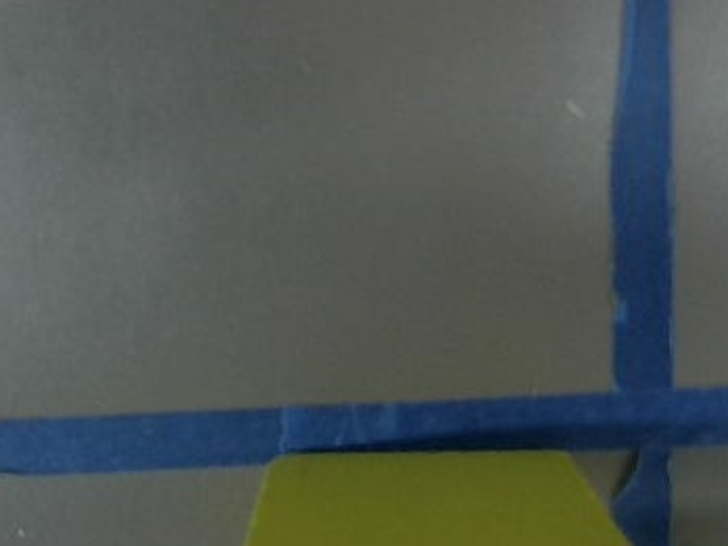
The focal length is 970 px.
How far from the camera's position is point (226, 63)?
0.155 meters

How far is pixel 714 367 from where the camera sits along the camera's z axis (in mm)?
160

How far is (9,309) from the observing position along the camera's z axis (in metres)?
0.160

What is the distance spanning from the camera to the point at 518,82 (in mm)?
155

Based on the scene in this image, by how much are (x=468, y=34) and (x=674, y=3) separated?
0.032 meters

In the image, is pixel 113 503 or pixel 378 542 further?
pixel 113 503

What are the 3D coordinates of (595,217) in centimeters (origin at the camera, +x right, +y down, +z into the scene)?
(3.7, -0.9, 15.8)

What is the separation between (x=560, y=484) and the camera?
0.146 metres

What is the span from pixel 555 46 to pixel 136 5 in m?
0.066

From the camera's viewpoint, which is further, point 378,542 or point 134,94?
point 134,94

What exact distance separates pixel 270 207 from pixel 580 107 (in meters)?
0.052

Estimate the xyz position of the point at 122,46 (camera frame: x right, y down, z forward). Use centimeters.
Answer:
(-3.8, -3.6, 15.4)

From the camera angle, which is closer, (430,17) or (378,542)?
(378,542)

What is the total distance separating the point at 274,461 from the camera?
0.160m

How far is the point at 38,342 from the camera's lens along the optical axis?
0.526 feet

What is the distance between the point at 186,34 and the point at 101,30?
0.045 feet

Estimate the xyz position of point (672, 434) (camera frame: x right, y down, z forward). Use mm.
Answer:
(52, 27, 162)

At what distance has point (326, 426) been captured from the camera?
16.2 cm

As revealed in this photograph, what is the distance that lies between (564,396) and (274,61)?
72mm

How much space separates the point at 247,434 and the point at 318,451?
1.2 cm

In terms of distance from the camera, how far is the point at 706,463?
6.40 inches
